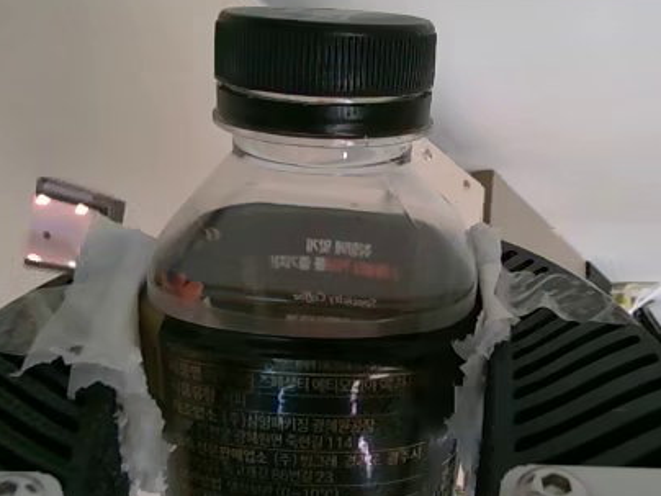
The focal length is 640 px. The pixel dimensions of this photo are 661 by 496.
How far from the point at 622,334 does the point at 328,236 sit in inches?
1.85

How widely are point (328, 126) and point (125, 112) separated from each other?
34.2 centimetres

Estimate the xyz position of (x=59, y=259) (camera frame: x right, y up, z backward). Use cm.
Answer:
(-15.5, -0.7, -36.9)

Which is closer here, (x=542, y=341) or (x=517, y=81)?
(x=542, y=341)

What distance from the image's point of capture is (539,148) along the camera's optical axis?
88.8 cm

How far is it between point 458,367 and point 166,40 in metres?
0.39

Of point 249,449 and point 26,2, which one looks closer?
point 249,449

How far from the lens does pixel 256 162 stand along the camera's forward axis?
10.7 centimetres

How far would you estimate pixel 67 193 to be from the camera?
373 mm

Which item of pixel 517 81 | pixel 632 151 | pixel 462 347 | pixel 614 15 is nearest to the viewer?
pixel 462 347

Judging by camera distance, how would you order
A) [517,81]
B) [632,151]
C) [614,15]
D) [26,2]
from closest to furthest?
[26,2]
[614,15]
[517,81]
[632,151]

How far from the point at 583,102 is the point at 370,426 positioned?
729 millimetres

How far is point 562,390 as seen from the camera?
8.6 cm

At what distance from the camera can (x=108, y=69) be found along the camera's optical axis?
0.40 m

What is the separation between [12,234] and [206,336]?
0.958ft

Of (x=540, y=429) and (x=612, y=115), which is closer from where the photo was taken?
(x=540, y=429)

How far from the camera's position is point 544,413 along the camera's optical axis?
0.08m

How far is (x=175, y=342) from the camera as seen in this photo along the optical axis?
0.10 meters

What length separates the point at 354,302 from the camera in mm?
97

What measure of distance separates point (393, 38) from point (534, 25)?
0.56 meters

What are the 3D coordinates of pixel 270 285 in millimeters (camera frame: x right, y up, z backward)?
(-9, -6, -98)

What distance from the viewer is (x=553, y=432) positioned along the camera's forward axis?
3.17 inches

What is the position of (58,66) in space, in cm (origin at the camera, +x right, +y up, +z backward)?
(-15.6, 10.4, -36.8)
